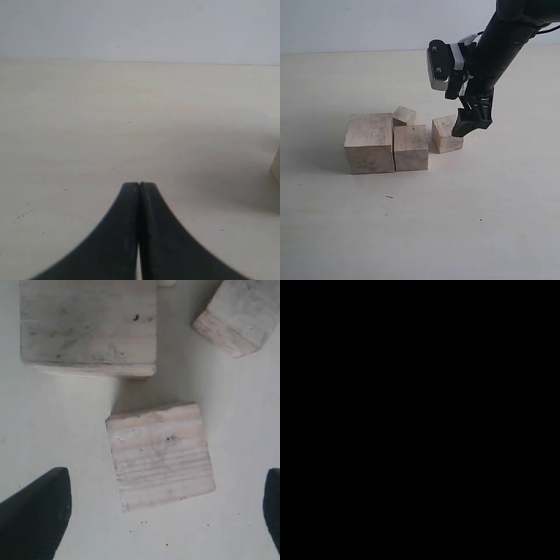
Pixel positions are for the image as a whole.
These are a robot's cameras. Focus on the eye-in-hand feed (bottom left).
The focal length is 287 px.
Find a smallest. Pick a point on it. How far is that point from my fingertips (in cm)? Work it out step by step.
Where the fingertips would meet: pixel (165, 485), depth ≈ 12.0 cm
Smallest: pixel (243, 312), depth ≈ 16.4 cm
Ahead = object depth - fingertip depth = 16.4 - 12.0 = 4.4 cm
Right of the fingertips ≈ 4.4 cm
Down from the fingertips ≈ -8.7 cm
Distance = √(ahead² + right² + down²) = √(4.4² + 4.4² + (-8.7)²) = 10.7 cm
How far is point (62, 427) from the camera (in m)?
0.190
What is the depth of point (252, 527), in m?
0.212
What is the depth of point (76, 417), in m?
0.191
